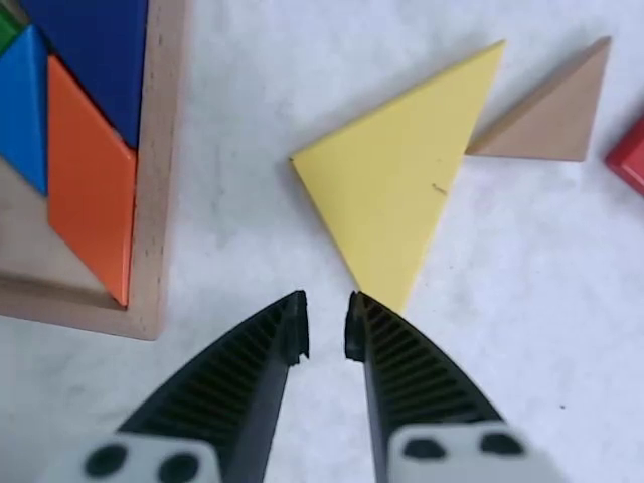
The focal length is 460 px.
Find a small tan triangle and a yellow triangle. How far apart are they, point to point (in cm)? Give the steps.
Small tan triangle: pixel (552, 115), depth ≈ 12.6 cm
Yellow triangle: pixel (397, 196), depth ≈ 13.5 cm
Gap in the image plane ≈ 4.6 cm
Depth gap = 13.5 − 12.6 = 0.9 cm
Total distance = √(gap in the image plane² + depth gap²) = √(4.6² + 0.9²) = 4.7 cm
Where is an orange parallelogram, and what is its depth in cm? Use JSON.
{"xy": [86, 192], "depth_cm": 14.0}
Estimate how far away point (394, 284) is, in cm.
14.3
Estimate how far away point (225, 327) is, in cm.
15.6
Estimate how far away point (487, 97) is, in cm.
13.2
